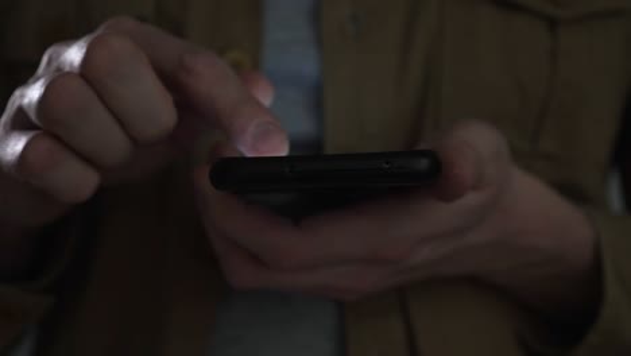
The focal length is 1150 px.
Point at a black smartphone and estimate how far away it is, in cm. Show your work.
Location: (322, 180)
Edge pixels: (215, 185), (438, 171)
Size in pixels = √((438 - 215)² + (185 - 171)²) = 223 px
Real size ≈ 7.3 cm
Depth = focal length × real size / size in pixels = 1150 × 7.3 / 223 = 37.6 cm
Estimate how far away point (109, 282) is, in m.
0.502
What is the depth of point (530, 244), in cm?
49.9
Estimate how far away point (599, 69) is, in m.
0.535
